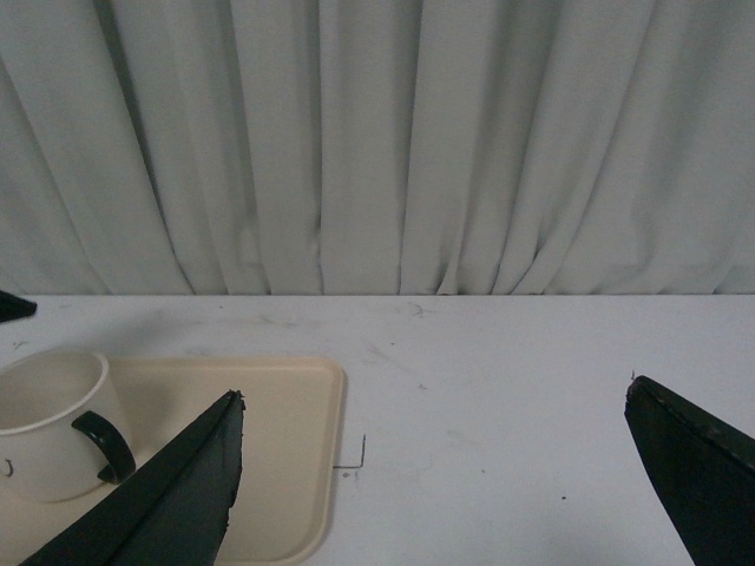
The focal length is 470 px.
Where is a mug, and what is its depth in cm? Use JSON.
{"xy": [64, 427], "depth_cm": 33.2}
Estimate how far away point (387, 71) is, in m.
0.46
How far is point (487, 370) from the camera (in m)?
0.50
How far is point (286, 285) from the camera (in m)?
0.62
